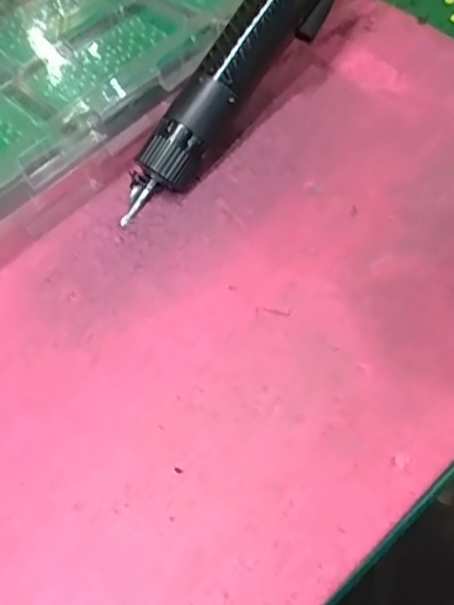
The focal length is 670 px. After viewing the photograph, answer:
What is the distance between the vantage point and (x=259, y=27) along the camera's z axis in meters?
0.367

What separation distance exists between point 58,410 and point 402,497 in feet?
0.532

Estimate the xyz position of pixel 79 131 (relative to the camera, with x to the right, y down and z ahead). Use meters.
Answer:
(-0.086, -0.100, 0.383)

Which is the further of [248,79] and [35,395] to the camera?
[248,79]

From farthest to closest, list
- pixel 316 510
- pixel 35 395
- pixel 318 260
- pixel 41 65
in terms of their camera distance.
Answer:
pixel 41 65
pixel 318 260
pixel 35 395
pixel 316 510

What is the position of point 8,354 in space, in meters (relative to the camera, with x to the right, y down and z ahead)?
(-0.112, 0.027, 0.341)

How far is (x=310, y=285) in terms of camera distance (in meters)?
0.356

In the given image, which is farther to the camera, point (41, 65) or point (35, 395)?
point (41, 65)

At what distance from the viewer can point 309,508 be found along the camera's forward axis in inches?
11.81

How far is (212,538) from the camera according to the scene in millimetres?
294

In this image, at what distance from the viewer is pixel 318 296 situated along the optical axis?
1.160 ft

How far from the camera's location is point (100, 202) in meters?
0.388

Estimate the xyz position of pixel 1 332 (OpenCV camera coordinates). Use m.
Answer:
(-0.118, 0.016, 0.347)

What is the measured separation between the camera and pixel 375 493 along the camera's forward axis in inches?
11.90

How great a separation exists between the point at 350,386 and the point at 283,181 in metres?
0.129

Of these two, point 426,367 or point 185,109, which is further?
point 185,109

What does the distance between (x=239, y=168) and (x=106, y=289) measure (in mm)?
110

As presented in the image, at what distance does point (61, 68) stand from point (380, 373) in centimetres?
26.8

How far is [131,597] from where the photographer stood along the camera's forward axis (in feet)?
0.926

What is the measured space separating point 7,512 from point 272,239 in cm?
19.2

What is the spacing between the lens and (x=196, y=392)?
1.073 feet

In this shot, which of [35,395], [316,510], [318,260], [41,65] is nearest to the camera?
[316,510]

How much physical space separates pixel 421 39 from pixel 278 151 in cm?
13.0
